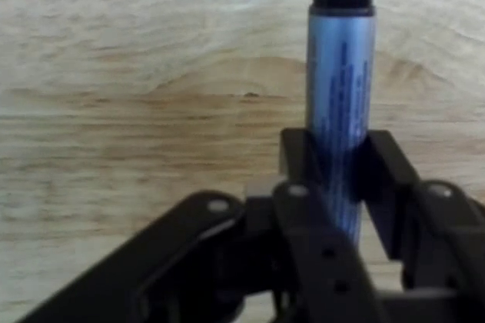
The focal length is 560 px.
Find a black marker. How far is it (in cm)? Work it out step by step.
Pixel: (341, 78)
Opposite edges: (306, 112), (369, 115)
Size in the image = sqrt((369 - 306)**2 + (115 - 112)**2) = 63 px
Real size ~ 1.8 cm
Distance from the camera = focal length * real size / size in the image = 560 * 1.8 / 63 = 16.0 cm
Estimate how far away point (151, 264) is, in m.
0.10
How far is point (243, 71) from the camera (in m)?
0.21
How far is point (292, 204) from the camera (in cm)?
12.2
